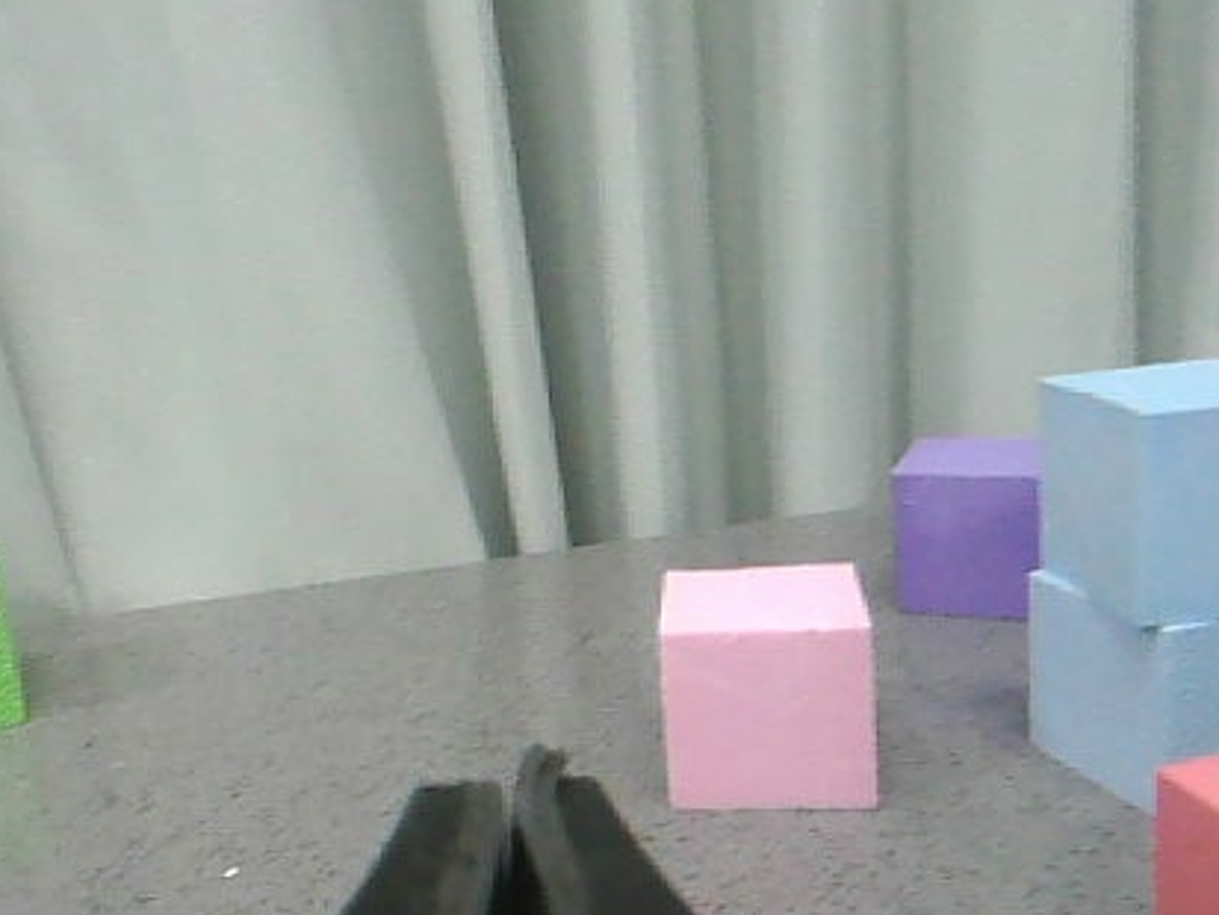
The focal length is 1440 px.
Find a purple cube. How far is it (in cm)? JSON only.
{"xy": [963, 494], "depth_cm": 56.8}
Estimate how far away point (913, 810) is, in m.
0.436
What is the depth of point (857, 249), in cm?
73.1
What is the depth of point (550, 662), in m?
0.581
